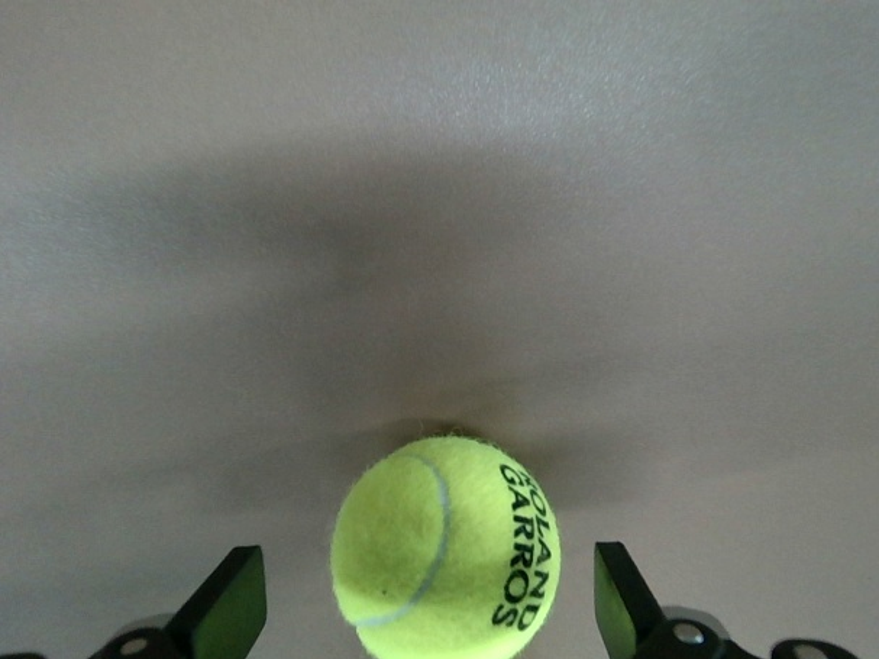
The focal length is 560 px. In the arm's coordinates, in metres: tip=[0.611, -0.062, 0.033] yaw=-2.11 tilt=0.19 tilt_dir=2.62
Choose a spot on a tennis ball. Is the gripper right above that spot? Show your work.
Tennis ball: pixel (446, 559)
Going straight down, the gripper lands at: (429, 553)
Offset right in the picture ≈ 0.006 m
Offset up in the picture ≈ 0.013 m
Picture right, in the arm's axes = (cos(yaw), sin(yaw)) = (cos(-2.11), sin(-2.11)) = (-0.513, -0.858)
Picture up, in the arm's axes = (-sin(yaw), cos(yaw)) = (0.858, -0.513)
Move = offset right × picture right + offset up × picture up = 0.006 × (-0.513, -0.858) + 0.013 × (0.858, -0.513) = (0.008, -0.012) m
Target = tip + move = (0.611, -0.062) + (0.008, -0.012) = (0.619, -0.074) m
Length of the move = √(0.008² + (-0.012)²) = 0.014 m
Lined up (within 0.02 m)? 0.014 < 0.02, so yes
